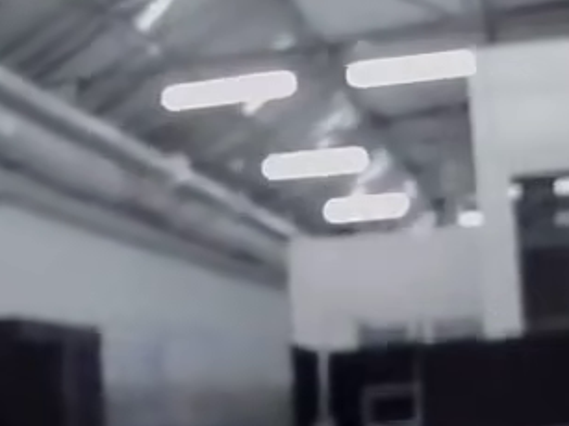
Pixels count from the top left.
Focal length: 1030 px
Work out how far the spot at pixel (308, 382) is from the camera's viewpoint. Answer in centimeters. -> 735cm
Estimate how far the spot at pixel (492, 376) lies from the spot at pixel (377, 378) in the physical scene. Answer in centimeters. -> 87cm
Give the depth of the spot at pixel (492, 376) relative to the camera. Answer in centimeters. -> 688cm
Report the depth value at the spot at pixel (377, 378). Answer in centimeters. -> 728cm
I want to know how far the spot at pixel (453, 425) is from the spot at pixel (308, 382). Answer in centimeters. -> 113cm
Along the viewing direction, how far away is the spot at pixel (453, 425) in centimeters? -> 688cm
